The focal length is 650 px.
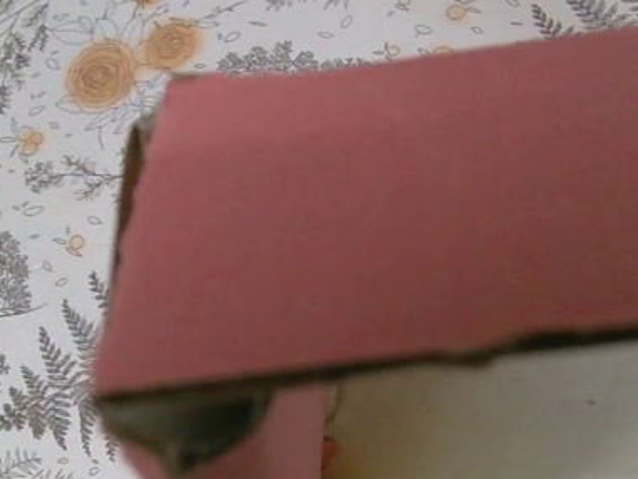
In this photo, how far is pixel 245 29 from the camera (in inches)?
13.77

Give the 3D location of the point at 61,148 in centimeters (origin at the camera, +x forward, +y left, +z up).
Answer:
(34.6, 13.8, 4.8)

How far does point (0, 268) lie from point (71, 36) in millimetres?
135

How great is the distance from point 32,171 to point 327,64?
0.542ft

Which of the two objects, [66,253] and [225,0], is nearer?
[66,253]

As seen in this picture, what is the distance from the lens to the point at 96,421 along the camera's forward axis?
0.30 m

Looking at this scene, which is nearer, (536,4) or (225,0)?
(536,4)

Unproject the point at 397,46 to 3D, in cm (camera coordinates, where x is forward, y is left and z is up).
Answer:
(33.4, -3.9, 9.5)

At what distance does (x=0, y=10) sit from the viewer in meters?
0.38

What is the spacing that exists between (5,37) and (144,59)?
89mm

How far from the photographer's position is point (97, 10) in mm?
367

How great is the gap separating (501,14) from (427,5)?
0.118ft

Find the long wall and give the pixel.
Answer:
[468,195]

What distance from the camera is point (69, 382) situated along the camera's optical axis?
0.31m

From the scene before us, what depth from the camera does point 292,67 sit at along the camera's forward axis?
33.9 cm

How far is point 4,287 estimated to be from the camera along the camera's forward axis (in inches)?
12.94

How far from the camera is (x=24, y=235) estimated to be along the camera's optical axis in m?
0.34
